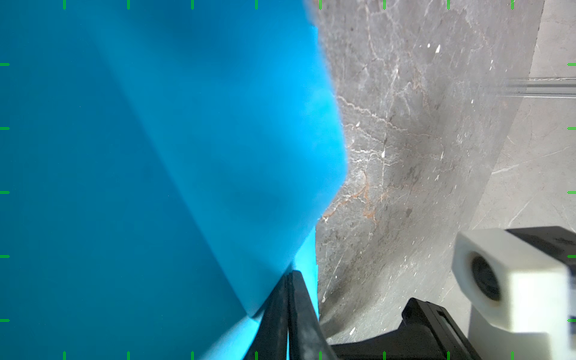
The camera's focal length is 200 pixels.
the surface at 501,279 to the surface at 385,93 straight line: 0.09m
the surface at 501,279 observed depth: 0.08m
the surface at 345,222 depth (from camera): 0.12m
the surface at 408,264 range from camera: 0.24m
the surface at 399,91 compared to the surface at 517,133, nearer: The surface at 399,91
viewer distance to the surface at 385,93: 0.11m
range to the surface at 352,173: 0.11m
